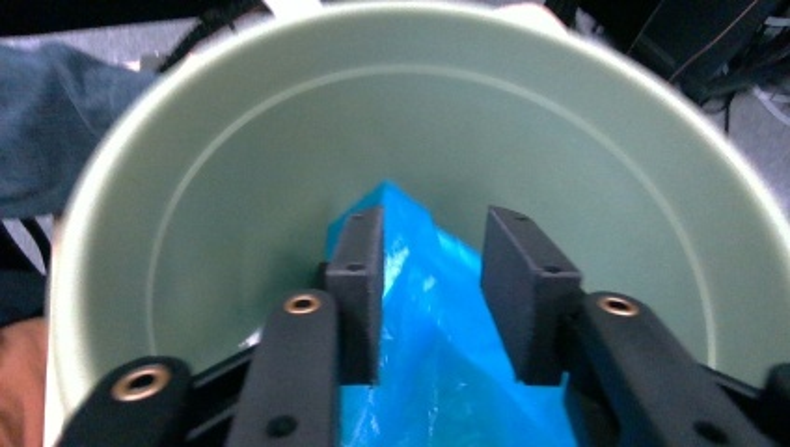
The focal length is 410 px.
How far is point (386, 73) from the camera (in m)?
0.177
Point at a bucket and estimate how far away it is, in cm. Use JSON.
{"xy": [468, 107], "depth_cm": 19.0}
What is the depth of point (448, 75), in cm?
18.0
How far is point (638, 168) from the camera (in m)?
0.168
